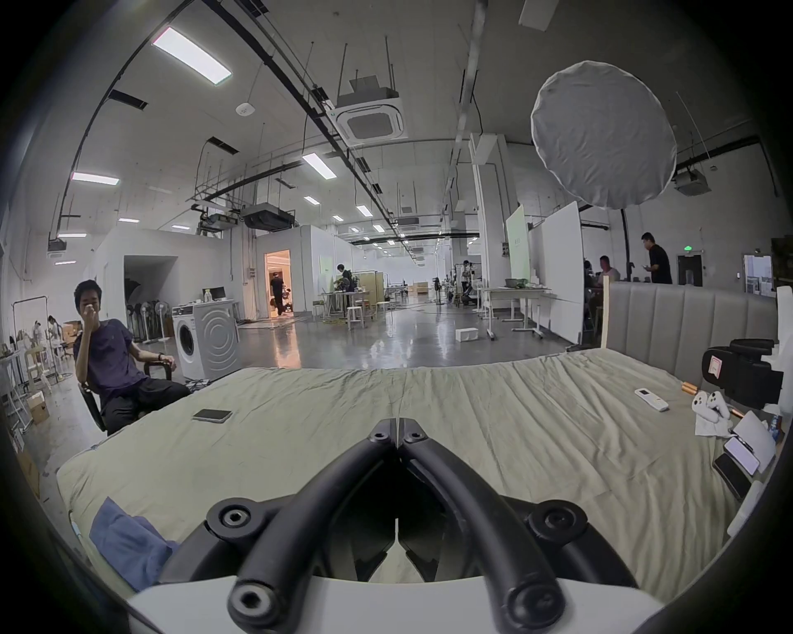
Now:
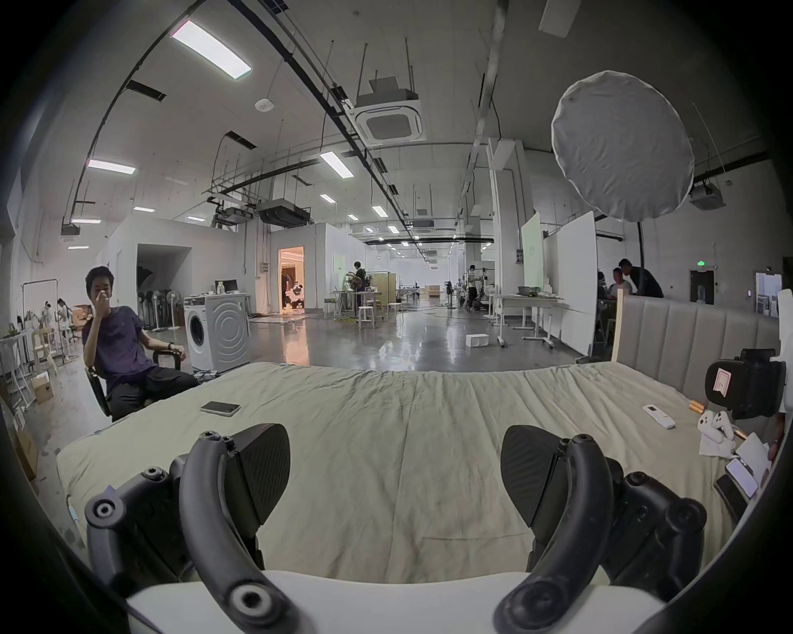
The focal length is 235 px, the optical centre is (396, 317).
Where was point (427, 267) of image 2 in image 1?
[414, 264]
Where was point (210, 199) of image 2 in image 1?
[194, 207]
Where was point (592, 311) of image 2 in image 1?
[580, 300]
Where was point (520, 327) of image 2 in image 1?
[509, 319]
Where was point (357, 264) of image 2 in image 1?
[340, 266]
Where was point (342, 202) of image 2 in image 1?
[326, 203]
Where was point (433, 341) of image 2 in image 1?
[424, 338]
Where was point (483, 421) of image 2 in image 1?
[473, 413]
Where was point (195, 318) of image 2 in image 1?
[184, 328]
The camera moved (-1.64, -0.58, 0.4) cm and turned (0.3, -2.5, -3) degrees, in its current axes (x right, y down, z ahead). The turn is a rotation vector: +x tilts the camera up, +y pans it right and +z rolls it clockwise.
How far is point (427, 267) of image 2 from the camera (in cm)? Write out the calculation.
Same point in image 1: (414, 264)
Lens distortion: small
Corrected for the turn = (414, 264) rotated by (-0.3, 2.5, 3) degrees = (427, 266)
Shift in y = 266 - 267 = -1 px, too small to triangulate
Depth by eye ≈ 733.4 cm
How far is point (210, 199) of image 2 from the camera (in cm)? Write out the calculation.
Same point in image 1: (194, 207)
Lens distortion: too large to triangulate
Depth by eye ≈ 474.4 cm
